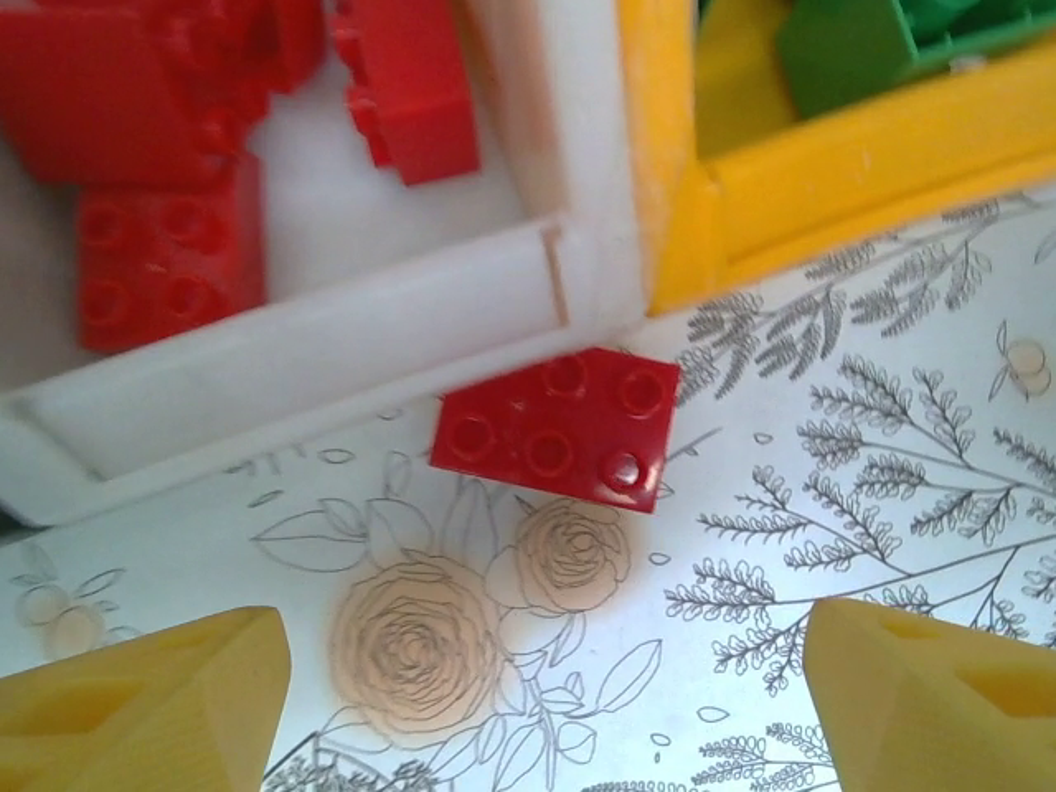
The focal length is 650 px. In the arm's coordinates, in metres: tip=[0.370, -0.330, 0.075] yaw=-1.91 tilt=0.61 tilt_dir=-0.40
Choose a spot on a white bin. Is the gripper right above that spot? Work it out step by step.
White bin: at (297, 339)
Spot straight below the gripper: (534, 583)
Offset right in the picture: about -0.042 m
Offset up in the picture: about 0.047 m
Picture right, in the arm's axes = (cos(yaw), sin(yaw)) = (cos(-1.91), sin(-1.91)) = (-0.333, -0.943)
Picture up, in the arm's axes = (-sin(yaw), cos(yaw)) = (0.943, -0.333)
Move = offset right * picture right + offset up * picture up = -0.042 * (-0.333, -0.943) + 0.047 * (0.943, -0.333) = (0.058, 0.024) m
Goal = tip + move = (0.370, -0.330) + (0.058, 0.024) = (0.428, -0.306) m
Distance to move = sqrt(0.058^2 + 0.024^2) = 0.063 m
Lined up (within 0.02 m)? 0.063 >= 0.02, so no
